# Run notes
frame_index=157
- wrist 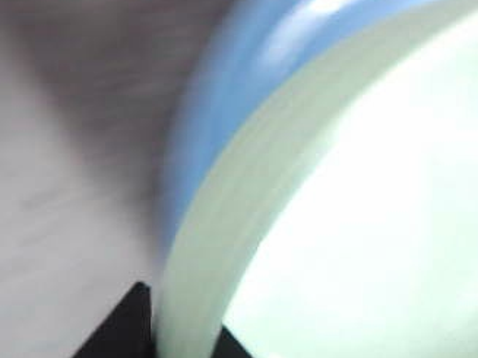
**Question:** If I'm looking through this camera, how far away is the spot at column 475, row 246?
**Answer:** 16.0 centimetres.

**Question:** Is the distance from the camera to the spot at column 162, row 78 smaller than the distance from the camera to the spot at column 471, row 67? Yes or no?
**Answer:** No.

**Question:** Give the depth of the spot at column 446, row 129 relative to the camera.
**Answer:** 14.6 centimetres.

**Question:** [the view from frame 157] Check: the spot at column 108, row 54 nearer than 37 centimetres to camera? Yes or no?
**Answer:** Yes.

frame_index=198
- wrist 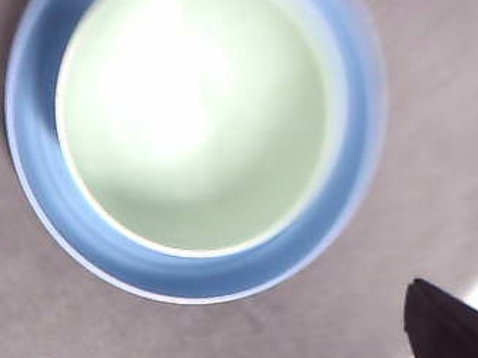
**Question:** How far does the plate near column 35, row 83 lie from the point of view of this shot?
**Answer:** 32.5 centimetres.

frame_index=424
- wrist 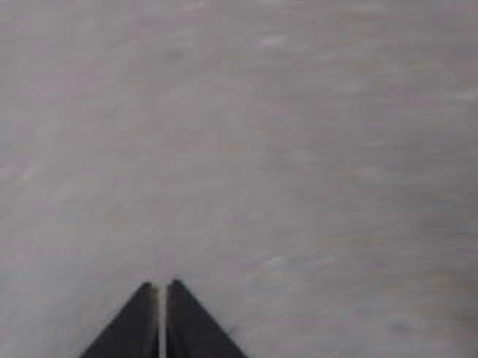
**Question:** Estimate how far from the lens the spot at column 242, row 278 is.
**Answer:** 32.5 centimetres.

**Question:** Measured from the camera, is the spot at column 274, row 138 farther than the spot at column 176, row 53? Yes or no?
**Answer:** No.

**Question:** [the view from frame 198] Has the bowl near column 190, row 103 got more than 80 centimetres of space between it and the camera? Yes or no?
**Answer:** No.

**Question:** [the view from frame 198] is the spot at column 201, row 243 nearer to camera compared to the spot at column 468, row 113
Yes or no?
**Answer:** Yes.

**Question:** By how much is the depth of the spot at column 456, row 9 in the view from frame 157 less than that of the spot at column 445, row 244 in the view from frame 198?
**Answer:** 33.7 centimetres.

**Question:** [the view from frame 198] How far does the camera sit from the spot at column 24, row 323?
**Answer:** 34.2 centimetres.

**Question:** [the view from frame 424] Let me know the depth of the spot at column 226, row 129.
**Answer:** 41.8 centimetres.

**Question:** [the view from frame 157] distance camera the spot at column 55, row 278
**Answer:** 19.7 centimetres.

